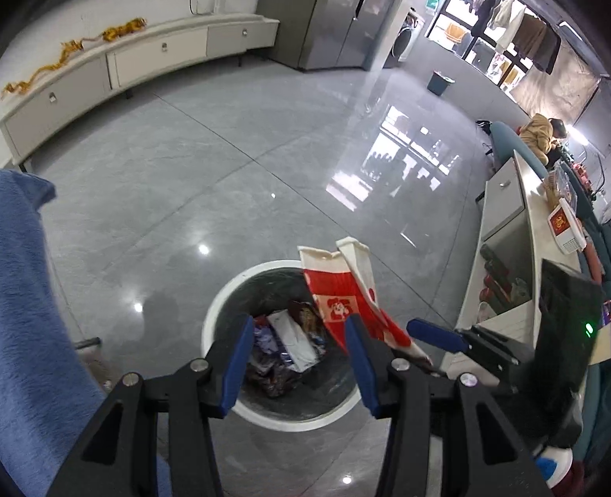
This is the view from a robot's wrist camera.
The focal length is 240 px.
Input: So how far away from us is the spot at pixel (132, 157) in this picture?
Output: 70.3 centimeters
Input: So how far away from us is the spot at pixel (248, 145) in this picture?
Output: 85.2 centimeters
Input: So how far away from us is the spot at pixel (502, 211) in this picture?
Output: 68.5 centimeters
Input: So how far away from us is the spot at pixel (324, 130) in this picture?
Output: 102.8 centimeters
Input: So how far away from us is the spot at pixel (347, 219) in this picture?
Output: 78.0 centimeters
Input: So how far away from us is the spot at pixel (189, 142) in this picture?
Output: 79.5 centimeters
